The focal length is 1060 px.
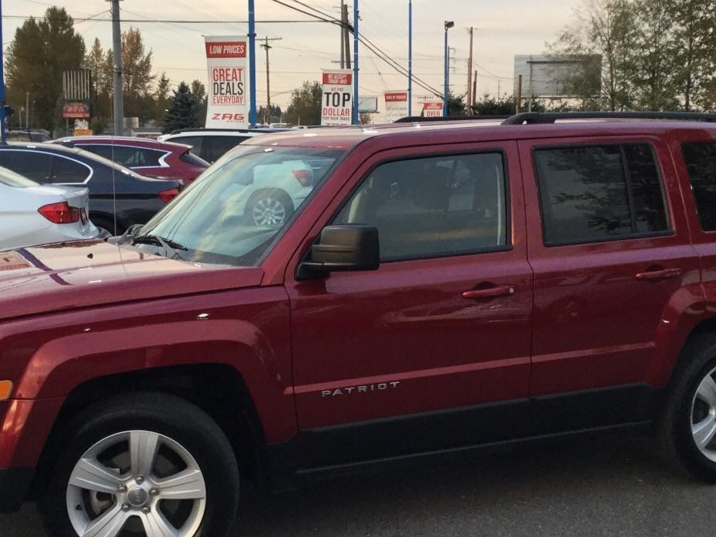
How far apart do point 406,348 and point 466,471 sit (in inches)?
53.1

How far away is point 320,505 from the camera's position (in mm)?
5008

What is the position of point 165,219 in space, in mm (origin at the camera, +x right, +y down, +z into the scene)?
(-946, -238, 5196)

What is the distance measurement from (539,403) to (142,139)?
39.2ft

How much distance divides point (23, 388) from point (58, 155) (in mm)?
9165

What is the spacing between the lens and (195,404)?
14.0ft

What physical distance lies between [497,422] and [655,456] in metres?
1.14

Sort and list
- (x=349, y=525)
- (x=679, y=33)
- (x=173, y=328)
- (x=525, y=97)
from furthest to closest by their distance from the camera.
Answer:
(x=525, y=97) > (x=679, y=33) > (x=349, y=525) > (x=173, y=328)

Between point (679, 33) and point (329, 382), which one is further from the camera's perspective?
point (679, 33)

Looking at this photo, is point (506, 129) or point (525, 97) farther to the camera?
point (525, 97)

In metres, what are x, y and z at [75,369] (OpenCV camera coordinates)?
(-1.03, 0.37, 3.84)

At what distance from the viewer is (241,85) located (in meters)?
28.6

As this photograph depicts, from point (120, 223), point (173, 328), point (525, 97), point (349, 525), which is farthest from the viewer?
point (525, 97)

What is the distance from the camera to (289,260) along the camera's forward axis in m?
4.26

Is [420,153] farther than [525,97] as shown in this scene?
No

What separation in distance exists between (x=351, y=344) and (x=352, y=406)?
260mm

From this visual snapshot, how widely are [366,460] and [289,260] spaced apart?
35.9 inches

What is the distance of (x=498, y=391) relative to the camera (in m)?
4.64

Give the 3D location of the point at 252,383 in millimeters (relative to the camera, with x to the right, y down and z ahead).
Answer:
(-413, 448, 4130)

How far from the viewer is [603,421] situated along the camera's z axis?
4977 millimetres

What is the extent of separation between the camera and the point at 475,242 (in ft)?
15.3

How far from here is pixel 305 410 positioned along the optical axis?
4.26 m

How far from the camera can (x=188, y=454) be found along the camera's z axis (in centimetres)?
404
